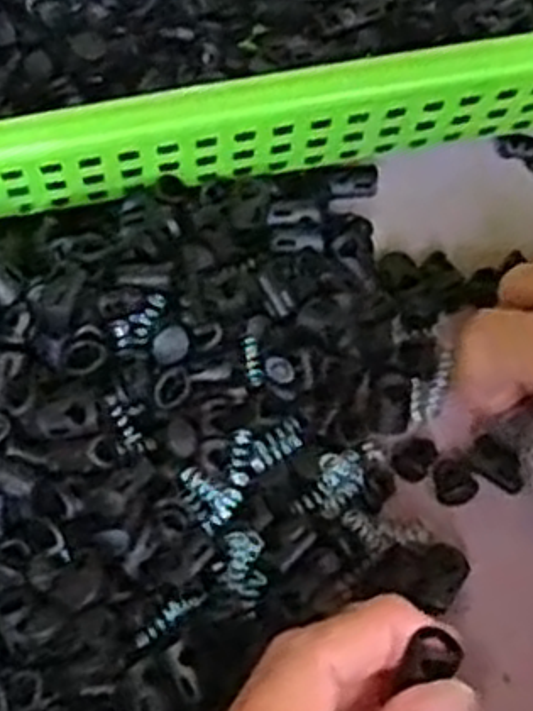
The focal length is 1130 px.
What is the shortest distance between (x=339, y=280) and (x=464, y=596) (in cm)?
11.4

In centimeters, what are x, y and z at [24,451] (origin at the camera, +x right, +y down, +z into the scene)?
(-7.2, 2.8, 33.5)

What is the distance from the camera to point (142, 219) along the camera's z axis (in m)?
0.374

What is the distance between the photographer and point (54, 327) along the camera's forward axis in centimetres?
35.1

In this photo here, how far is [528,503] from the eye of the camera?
357 mm

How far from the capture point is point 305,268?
38.5 centimetres

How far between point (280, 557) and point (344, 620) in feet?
0.181

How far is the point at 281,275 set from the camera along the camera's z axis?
37.9cm

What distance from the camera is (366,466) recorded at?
0.366 meters

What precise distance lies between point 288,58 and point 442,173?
7.4 centimetres

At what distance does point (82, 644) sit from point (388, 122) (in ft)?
0.657

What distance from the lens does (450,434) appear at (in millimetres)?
378

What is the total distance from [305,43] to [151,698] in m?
0.248

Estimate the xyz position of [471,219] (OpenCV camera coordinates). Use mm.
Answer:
(77, -51, 422)

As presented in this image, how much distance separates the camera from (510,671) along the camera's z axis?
33.9 cm

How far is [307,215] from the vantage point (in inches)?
15.54

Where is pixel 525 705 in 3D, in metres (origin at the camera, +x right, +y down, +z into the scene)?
(0.075, 0.102, 0.334)
